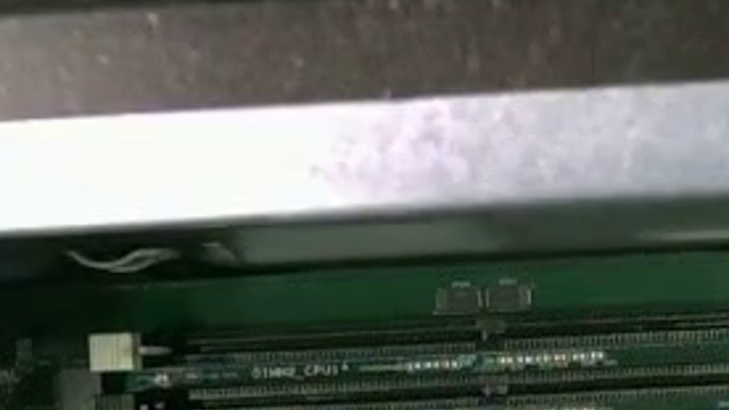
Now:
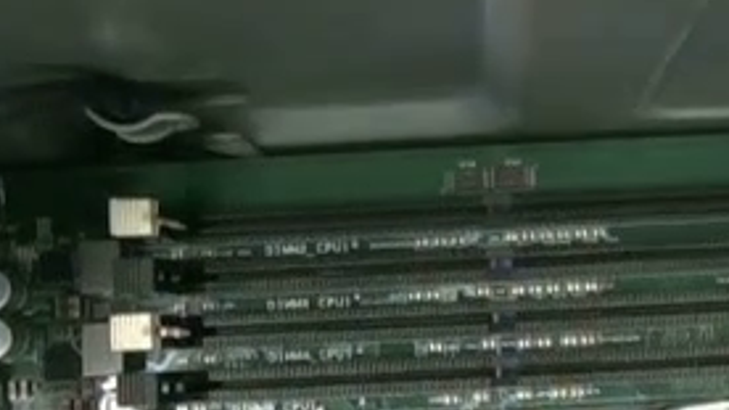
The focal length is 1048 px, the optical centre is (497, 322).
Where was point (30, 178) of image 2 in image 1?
[10, 297]
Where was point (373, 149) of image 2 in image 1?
[364, 266]
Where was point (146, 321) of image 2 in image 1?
out of view
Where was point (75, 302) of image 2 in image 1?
out of view
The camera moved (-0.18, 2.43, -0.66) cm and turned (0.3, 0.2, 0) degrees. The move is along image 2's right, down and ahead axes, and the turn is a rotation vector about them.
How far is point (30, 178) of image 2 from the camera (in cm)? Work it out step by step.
In image 1: (10, 297)
Lens distortion: small
Without the rotation = (10, 297) rotated by (-0.3, -0.2, 0) degrees = (6, 302)
Disparity in y = 302 − 178 = 124 px
Pixels from centre = 302 − 322 = -20 px
Depth = (focal length × move down − pixels from centre × move ahead) ÷ disparity = (1048 × 2.43 − (-20) × (-0.66)) ÷ 124 = (2546.64 − 13.2) ÷ 124 = 2533.44 ÷ 124 = 20.4 cm
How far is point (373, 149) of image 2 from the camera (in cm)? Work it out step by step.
In image 1: (364, 266)
Lens distortion: small
Without the rotation = (364, 266) rotated by (-0.3, -0.2, 0) degrees = (360, 271)
Disparity in y = 271 − 149 = 122 px
Pixels from centre = 271 − 322 = -51 px
Depth = (focal length × move down − pixels from centre × move ahead) ÷ disparity = (1048 × 2.43 − (-51) × (-0.66)) ÷ 122 = (2546.64 − 33.66) ÷ 122 = 2512.98 ÷ 122 = 20.6 cm
